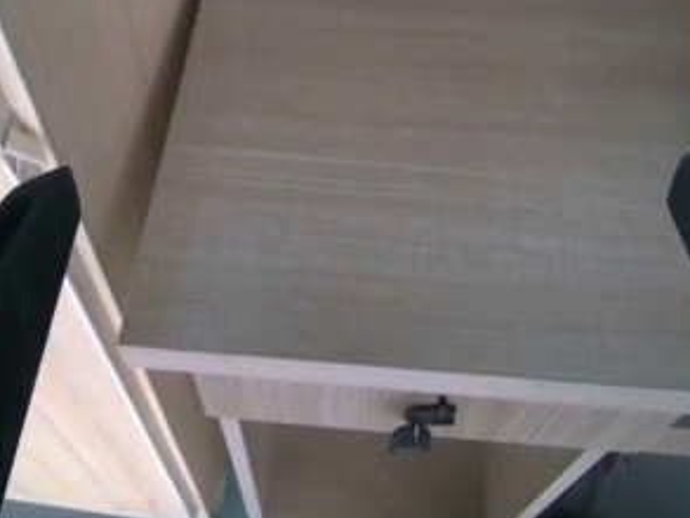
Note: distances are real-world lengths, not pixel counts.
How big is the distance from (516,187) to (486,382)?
0.122 meters

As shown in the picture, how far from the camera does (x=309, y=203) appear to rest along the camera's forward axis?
0.443 metres

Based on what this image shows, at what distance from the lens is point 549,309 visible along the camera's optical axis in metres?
0.418

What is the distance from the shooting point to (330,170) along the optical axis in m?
0.456

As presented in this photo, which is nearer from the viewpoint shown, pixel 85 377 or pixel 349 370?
pixel 349 370

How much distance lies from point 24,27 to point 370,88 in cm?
23.7

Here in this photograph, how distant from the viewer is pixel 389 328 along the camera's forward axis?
1.331 ft

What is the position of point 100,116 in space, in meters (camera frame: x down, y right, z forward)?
(-0.076, -0.131, 0.407)

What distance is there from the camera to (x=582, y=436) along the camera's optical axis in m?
0.514

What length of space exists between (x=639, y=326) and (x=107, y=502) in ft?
2.340

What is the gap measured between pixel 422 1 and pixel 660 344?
0.277m

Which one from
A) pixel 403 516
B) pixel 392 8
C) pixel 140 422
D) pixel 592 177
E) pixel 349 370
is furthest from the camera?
pixel 403 516

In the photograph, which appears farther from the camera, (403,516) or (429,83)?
(403,516)

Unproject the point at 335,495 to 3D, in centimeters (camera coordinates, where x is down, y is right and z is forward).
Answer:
(28.4, -1.4, 95.3)

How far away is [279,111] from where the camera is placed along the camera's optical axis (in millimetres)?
477

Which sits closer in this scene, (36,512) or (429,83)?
(429,83)

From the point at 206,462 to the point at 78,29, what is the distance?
0.612m

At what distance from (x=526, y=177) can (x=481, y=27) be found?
12.7 cm

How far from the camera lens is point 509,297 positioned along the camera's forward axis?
1.377ft

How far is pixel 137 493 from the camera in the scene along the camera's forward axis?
0.857m

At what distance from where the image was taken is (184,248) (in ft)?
1.391

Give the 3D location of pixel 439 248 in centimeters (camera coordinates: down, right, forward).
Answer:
(-0.6, 5.1, 43.3)

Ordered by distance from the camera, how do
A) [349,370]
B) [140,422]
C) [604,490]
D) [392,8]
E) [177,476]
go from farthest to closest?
[604,490] > [177,476] > [140,422] > [392,8] > [349,370]
